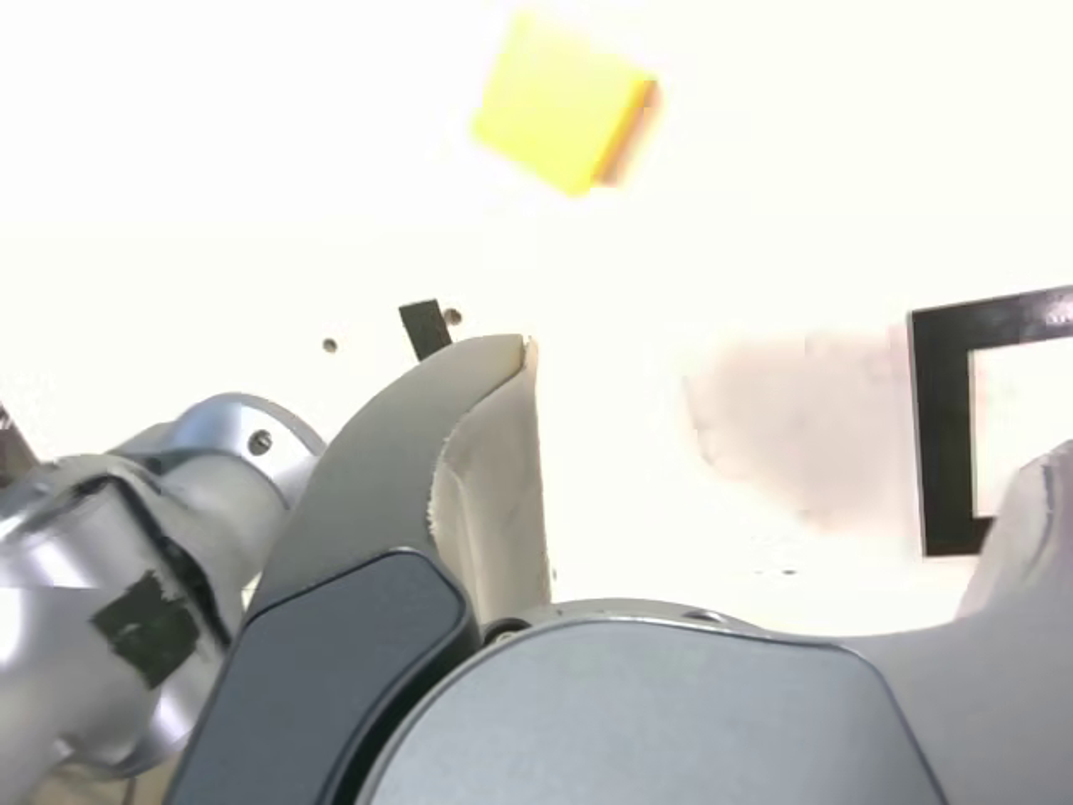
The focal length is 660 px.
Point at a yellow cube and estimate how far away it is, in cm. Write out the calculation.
Location: (564, 101)
Edges: (493, 74), (622, 139)
Size in the image = √((622 − 493)² + (139 − 74)²) = 144 px
Physical size ≈ 4.2 cm
Depth = focal length × physical size / size in the image = 660 × 4.2 / 144 = 19.2 cm
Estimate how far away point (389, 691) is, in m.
0.061
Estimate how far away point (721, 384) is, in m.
0.255
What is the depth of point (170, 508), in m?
0.263
